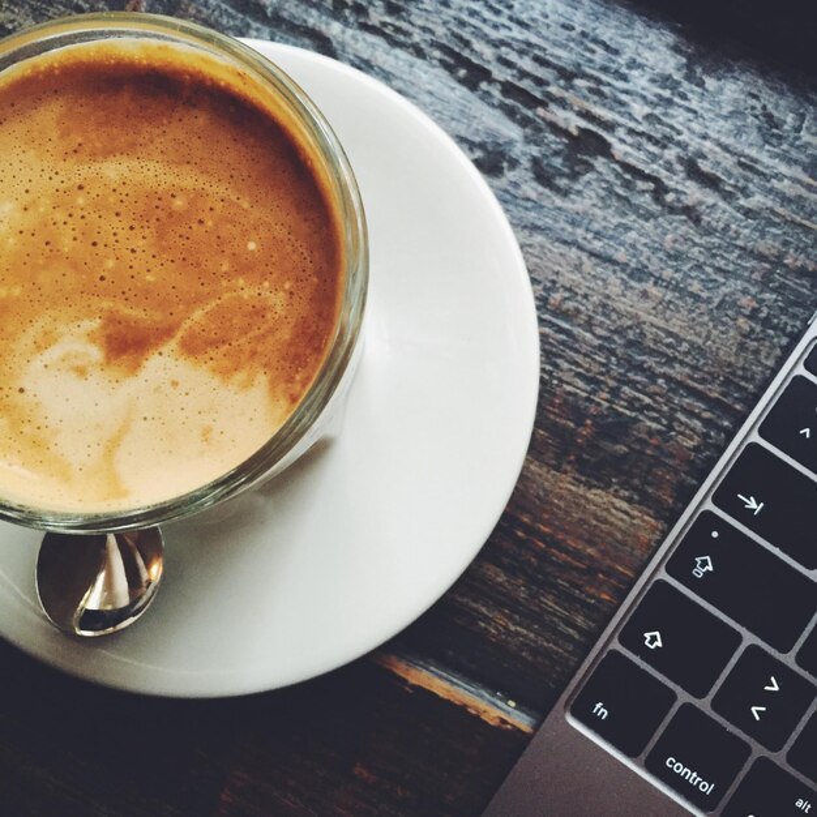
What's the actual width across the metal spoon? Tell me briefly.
Looks like 2.7 cm.
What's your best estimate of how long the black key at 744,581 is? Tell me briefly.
Looks like 3.1 cm.
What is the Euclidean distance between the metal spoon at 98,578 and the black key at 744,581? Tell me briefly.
Roughly 13.5 cm.
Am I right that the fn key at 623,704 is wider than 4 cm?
No.
